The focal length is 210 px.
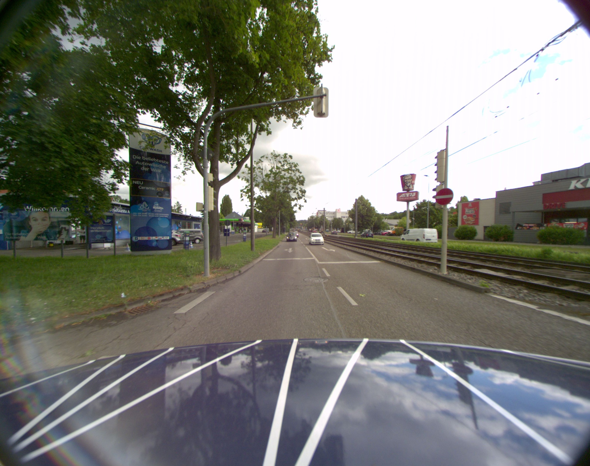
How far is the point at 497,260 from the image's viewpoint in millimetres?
9862

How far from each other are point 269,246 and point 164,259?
9.85 m

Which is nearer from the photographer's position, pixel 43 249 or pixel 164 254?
pixel 164 254

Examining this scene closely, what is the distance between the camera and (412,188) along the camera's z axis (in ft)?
157

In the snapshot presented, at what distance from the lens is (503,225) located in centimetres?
2663

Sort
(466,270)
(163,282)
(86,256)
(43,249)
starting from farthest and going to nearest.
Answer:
(43,249) → (86,256) → (466,270) → (163,282)

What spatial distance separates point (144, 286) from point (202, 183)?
358 cm

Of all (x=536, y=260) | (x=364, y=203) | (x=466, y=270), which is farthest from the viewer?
(x=364, y=203)

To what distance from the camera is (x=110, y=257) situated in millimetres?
12038

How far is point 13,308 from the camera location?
4244mm

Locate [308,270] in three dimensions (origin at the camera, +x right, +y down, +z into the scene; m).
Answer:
(0.52, 1.45, 8.55)

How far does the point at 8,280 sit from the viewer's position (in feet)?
21.5

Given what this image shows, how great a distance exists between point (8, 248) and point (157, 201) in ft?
46.0

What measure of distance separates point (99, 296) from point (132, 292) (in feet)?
2.05

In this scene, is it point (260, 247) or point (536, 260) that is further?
point (260, 247)

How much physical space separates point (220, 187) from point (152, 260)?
5.52 metres

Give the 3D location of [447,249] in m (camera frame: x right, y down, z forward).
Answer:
(10.94, 1.05, 14.96)

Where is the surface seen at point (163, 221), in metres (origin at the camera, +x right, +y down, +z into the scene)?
(-8.17, -0.84, 12.75)

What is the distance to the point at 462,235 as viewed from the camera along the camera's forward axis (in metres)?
31.6

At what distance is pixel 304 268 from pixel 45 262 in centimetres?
1288

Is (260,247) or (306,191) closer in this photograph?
(260,247)

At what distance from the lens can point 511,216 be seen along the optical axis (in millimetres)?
30783

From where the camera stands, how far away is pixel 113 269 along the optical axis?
8419 millimetres
